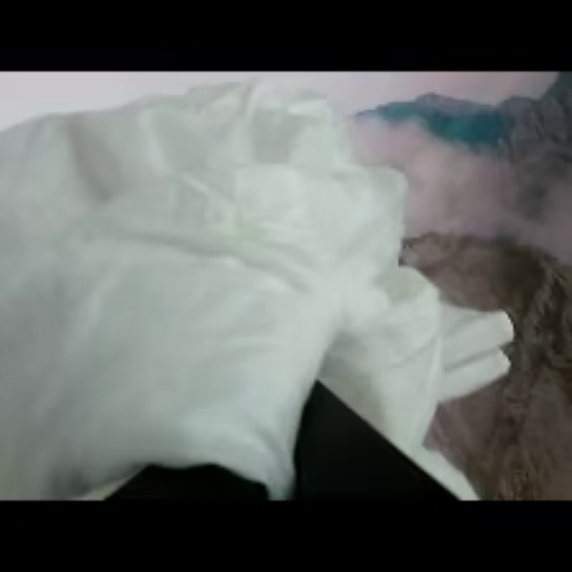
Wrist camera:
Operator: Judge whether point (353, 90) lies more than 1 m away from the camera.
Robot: No.
